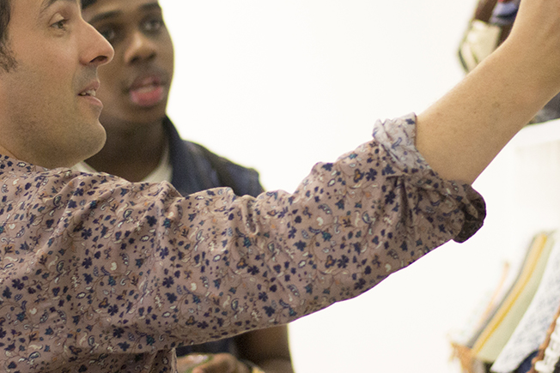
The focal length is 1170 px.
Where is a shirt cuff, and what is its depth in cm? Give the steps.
Location: (425, 173)
Opposite edges: (380, 120), (480, 226)
Size in pixels = √((480 − 380)² + (226 − 120)²) = 146 px
Physical size ≈ 14.0 cm
Distance = focal length × physical size / size in pixels = 1170 × 14.0 / 146 = 112.2 cm
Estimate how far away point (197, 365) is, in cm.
164.1
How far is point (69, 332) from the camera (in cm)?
121.2
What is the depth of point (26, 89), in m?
1.335
